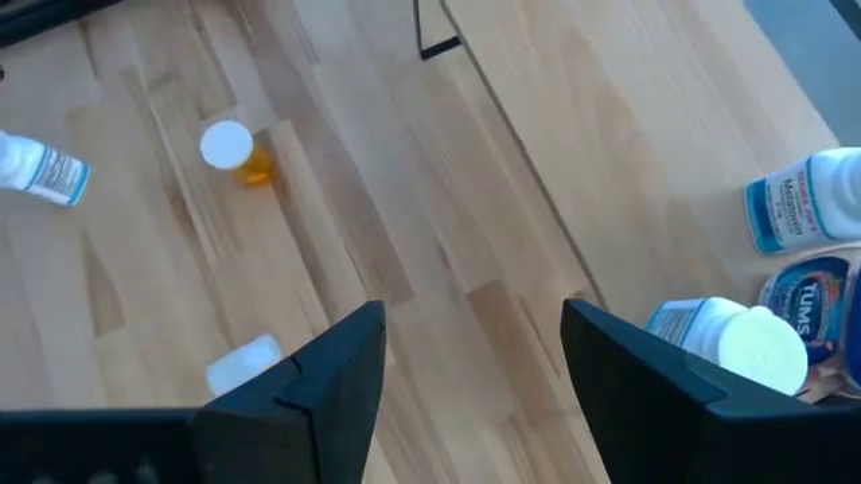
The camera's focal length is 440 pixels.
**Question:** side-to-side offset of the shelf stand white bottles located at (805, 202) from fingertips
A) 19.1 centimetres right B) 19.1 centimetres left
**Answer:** A) 19.1 centimetres right

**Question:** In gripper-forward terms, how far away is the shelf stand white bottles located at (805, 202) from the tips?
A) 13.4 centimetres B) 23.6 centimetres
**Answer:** A) 13.4 centimetres

